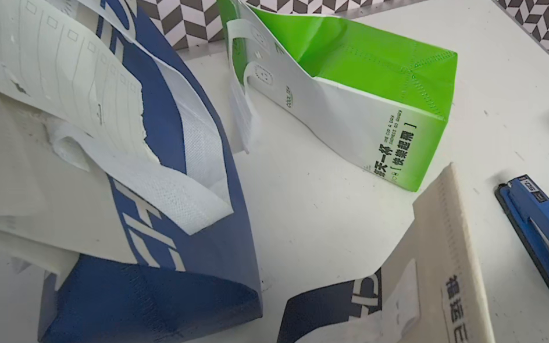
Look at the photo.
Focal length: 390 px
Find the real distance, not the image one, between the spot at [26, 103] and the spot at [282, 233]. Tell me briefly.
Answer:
The distance is about 261 mm.
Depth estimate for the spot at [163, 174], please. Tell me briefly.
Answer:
Roughly 231 mm from the viewpoint.
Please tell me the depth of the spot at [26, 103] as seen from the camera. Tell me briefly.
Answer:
Approximately 189 mm.
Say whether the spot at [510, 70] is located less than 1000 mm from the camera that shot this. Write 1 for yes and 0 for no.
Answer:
1
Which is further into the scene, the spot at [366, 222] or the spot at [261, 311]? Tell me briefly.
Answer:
The spot at [366, 222] is deeper.
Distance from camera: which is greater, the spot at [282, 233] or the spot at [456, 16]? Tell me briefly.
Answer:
Farther: the spot at [456, 16]
